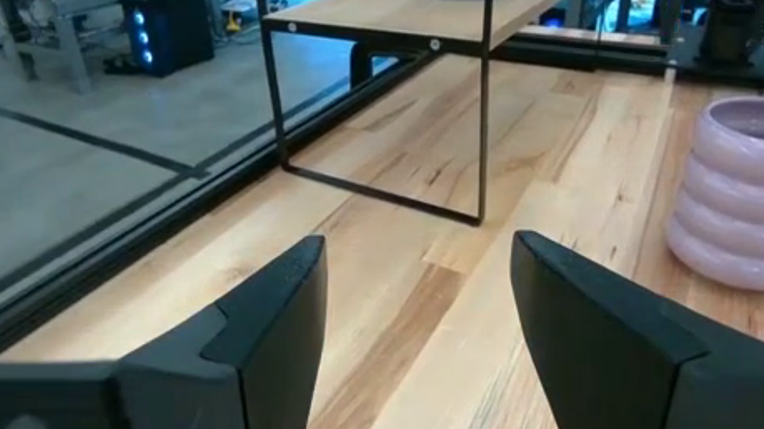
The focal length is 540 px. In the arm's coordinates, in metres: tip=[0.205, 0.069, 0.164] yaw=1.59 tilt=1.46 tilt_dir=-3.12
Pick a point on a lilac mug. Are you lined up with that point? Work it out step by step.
Lilac mug: pixel (761, 193)
Going straight down, the gripper lands: below the image
Error right in the image ~ 0.217 m
Error up in the image ~ 0.181 m
Image right, in the arm's axes = (cos(yaw), sin(yaw)) = (cos(1.59), sin(1.59)) = (-0.019, 1.000)
Image up, in the arm's axes = (-sin(yaw), cos(yaw)) = (-1.000, -0.019)
Move = error right * image right + error up * image up = 0.217 * (-0.019, 1.000) + 0.181 * (-1.000, -0.019) = (-0.185, 0.214) m
Goal = tip + move = (0.205, 0.069) + (-0.185, 0.214) = (0.020, 0.283) m
Length of the move = sqrt((-0.185)**2 + 0.214**2) = 0.283 m
Lined up (within 0.02 m)? 0.283 >= 0.02, so no
